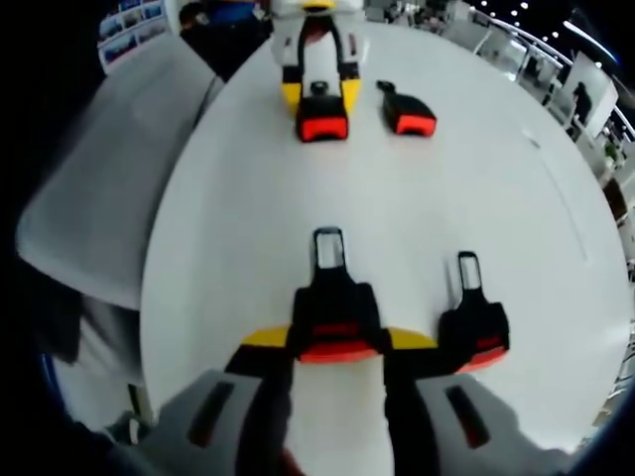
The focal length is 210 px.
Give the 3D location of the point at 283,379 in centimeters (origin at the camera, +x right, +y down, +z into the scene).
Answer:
(-1.8, 5.6, 7.1)

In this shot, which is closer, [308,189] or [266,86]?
[308,189]

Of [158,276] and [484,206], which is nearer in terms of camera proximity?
[158,276]

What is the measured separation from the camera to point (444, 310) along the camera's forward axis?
0.134 m

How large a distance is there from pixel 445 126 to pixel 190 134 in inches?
14.99

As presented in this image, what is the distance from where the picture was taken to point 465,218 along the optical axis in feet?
0.545

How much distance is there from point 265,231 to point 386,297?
0.106 m

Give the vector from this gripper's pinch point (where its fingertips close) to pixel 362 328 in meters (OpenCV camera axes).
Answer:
(0.016, -0.013, -0.017)

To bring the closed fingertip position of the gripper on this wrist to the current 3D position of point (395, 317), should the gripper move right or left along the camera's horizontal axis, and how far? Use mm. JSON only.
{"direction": "right", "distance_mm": 44}

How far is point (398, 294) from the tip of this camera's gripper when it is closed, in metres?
0.055

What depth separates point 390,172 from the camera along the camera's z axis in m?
0.187

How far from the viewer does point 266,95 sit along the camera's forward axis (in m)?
0.262

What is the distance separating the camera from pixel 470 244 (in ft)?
0.511

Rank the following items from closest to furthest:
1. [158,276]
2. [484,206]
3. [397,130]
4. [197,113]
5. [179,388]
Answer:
[179,388] → [158,276] → [484,206] → [397,130] → [197,113]

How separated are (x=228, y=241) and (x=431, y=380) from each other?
16.6 cm

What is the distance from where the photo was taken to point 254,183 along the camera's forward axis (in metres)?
0.185

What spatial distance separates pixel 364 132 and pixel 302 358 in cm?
22.5

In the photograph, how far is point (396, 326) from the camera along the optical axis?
13.2 centimetres

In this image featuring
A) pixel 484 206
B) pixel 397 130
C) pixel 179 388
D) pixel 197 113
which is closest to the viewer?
pixel 179 388

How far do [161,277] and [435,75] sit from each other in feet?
1.986

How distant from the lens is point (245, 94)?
27.1 centimetres

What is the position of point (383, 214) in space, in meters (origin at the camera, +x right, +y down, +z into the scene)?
(0.047, -0.022, 0.168)

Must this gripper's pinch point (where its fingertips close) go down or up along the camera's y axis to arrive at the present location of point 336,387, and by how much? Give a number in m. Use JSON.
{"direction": "down", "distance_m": 0.036}

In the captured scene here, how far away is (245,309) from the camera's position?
0.139 metres

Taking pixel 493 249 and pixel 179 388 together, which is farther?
pixel 493 249

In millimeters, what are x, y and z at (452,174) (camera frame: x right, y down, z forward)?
(136, -72, 188)

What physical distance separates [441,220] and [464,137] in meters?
0.164
